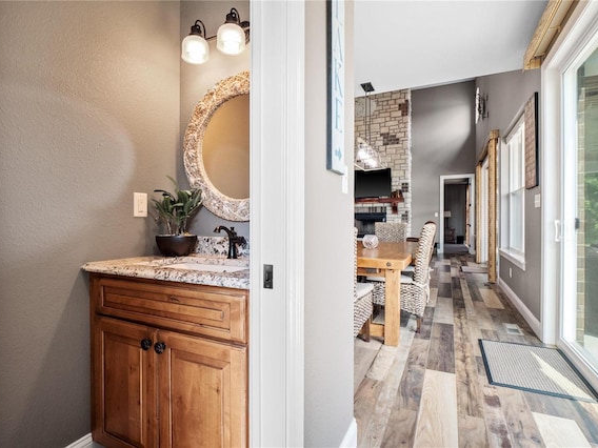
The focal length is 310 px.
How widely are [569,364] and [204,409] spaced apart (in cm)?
258

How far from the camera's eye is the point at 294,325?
88cm

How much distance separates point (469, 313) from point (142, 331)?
3.45m

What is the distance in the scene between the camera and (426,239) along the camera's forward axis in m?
2.71

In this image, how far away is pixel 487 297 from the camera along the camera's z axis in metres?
4.27

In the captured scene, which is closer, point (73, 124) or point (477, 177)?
point (73, 124)

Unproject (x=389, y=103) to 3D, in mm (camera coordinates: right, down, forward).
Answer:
(2197, -2958, 7795)

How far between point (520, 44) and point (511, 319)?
2.61 meters

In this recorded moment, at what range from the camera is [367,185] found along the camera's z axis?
310 inches

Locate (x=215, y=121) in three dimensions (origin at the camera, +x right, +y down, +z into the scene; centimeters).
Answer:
(-47, -57, 173)

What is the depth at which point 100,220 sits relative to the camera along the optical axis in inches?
56.5

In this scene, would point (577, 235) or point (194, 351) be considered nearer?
point (194, 351)

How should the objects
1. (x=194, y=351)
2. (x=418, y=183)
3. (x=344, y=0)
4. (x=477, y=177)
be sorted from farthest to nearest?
(x=418, y=183) → (x=477, y=177) → (x=344, y=0) → (x=194, y=351)

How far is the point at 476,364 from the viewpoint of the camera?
7.57 ft

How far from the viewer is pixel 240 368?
1001mm

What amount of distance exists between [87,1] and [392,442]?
246 centimetres

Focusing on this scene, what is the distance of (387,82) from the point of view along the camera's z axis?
11.7ft

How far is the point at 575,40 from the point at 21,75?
3162 millimetres

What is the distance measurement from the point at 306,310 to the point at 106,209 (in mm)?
1107

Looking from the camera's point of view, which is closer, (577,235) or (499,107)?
(577,235)

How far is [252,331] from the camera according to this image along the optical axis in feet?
3.04

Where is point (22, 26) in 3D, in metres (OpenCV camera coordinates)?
(-1.05, -0.75, 1.16)

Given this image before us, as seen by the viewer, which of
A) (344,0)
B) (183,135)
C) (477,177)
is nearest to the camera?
(344,0)
